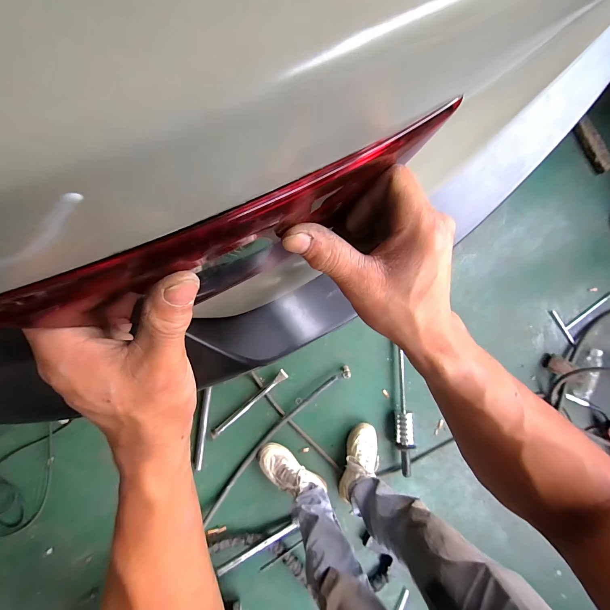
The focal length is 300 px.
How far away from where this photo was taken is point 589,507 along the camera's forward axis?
0.754 ft

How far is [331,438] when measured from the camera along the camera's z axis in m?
1.082

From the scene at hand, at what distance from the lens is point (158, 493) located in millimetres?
186

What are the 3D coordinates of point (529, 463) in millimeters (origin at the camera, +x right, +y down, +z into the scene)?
(175, 124, 235)

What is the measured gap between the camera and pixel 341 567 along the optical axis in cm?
72.1

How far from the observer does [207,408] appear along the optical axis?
3.361 ft

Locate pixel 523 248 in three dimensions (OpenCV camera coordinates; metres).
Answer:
(0.916, -0.238, 1.262)

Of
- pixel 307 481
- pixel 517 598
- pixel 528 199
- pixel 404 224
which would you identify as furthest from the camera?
pixel 528 199

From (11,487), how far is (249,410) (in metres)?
0.808

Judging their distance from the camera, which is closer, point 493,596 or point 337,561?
point 493,596

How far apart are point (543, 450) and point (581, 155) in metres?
1.759

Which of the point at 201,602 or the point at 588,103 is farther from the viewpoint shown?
the point at 588,103

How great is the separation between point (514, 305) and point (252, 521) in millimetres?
1281

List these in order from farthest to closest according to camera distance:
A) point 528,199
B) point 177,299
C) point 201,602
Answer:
point 528,199, point 201,602, point 177,299

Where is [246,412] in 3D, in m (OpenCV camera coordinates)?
(-0.203, 0.373, 1.049)

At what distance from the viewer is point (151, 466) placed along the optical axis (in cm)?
18.1

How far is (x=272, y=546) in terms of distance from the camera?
3.335 feet

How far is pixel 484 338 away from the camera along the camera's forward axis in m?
1.182

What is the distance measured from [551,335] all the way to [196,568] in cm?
144.5

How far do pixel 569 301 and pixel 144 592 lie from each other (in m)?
1.601

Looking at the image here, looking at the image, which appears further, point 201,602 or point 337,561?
point 337,561

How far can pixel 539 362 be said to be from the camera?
3.910 ft

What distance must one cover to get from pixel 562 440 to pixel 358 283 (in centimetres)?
21.8
